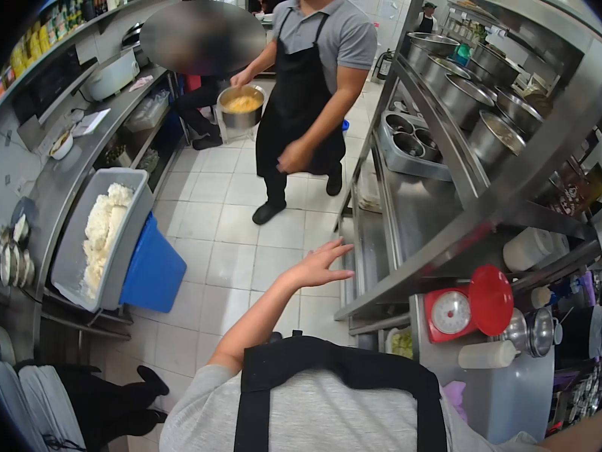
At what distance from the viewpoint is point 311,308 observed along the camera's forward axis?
1302mm

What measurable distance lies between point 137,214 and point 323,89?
2.883ft

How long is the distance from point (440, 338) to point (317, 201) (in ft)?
4.198

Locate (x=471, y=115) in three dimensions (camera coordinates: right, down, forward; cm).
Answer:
(34.4, -23.4, 34.0)

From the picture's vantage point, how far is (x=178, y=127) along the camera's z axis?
159.3cm

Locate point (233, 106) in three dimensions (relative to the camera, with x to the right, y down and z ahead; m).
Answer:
(-0.288, -0.498, 0.842)

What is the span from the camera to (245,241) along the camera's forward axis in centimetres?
147.1

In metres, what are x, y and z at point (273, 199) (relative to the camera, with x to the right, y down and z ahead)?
(-0.175, -0.169, 1.465)

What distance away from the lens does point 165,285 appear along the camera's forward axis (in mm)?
1116

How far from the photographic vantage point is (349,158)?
1.795 m

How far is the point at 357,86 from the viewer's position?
66.1 cm

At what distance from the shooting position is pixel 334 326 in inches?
49.26

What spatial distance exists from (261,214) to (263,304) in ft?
3.817

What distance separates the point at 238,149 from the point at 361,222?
1.347 meters

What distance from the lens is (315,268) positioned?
1.308 feet

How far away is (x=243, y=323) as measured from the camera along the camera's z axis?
357mm

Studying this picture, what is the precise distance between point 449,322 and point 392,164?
1.670 ft
